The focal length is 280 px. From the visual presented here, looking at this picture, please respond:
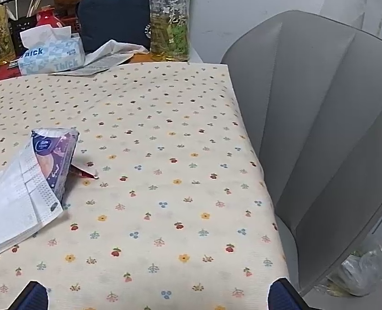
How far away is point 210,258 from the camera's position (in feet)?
0.66

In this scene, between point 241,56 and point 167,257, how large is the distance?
53.1 centimetres

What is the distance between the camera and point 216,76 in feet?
1.73

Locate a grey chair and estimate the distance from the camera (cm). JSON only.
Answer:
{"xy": [329, 127], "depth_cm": 51.3}

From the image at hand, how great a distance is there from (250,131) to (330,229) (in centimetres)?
29.2

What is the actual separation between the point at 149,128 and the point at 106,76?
0.21 m

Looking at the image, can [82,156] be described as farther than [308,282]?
No

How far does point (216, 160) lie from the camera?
0.996ft

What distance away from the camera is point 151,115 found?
1.247 ft

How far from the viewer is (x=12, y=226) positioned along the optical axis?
19.2 cm

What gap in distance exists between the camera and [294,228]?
0.59m

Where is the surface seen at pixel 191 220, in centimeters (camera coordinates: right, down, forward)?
(0.1, 5.5, 23.3)

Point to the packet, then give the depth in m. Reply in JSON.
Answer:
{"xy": [54, 154], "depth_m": 0.230}

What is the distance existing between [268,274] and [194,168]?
0.442ft

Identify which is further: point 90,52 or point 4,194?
point 90,52

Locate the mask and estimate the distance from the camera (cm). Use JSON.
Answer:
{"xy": [6, 209], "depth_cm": 20.1}

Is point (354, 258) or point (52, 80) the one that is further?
point (354, 258)

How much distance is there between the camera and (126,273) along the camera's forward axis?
18.7cm

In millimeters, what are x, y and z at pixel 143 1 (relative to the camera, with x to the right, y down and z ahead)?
(-96, -359, 571)

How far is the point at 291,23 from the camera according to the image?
0.57 m
